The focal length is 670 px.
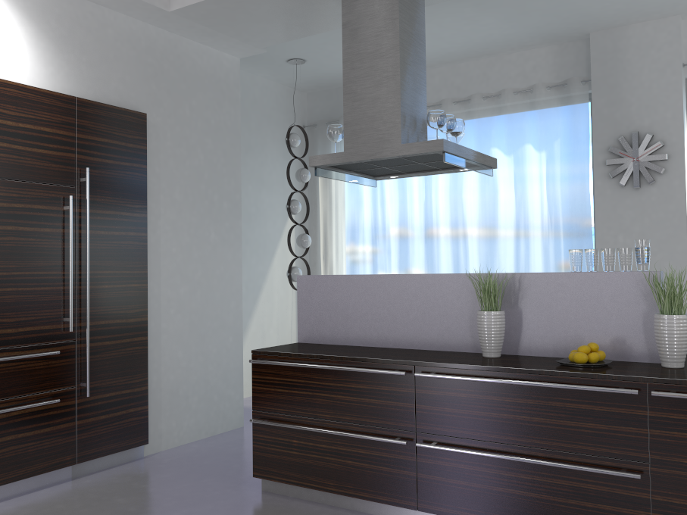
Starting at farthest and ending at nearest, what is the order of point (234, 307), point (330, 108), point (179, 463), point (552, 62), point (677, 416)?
point (330, 108)
point (552, 62)
point (234, 307)
point (179, 463)
point (677, 416)

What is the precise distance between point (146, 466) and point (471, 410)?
2481 millimetres

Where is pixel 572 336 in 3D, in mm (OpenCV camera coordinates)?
(1187, 411, 3514)

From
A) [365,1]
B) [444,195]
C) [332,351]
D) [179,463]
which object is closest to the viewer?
[332,351]

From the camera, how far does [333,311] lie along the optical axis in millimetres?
4318

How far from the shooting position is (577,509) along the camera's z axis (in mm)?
3036

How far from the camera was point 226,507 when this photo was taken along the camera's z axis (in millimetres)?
3810

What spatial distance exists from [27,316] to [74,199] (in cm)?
81

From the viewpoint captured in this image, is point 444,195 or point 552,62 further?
point 444,195

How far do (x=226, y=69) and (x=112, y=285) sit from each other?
2.19 m

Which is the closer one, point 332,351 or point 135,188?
point 332,351

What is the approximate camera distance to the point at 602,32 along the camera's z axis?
6184 millimetres

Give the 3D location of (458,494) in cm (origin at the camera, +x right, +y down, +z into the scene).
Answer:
(57, 117, 334)

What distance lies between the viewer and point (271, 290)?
24.7ft

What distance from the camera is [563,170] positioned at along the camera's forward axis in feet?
21.2

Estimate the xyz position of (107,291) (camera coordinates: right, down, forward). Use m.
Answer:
(-1.61, 0.23, 4.56)

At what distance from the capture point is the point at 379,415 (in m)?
3.59

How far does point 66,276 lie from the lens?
14.1ft

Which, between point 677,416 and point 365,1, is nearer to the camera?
point 677,416

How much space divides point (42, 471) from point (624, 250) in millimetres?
3610

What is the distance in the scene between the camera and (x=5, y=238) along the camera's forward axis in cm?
396

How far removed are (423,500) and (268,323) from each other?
424 centimetres

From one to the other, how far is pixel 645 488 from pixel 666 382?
18.3 inches
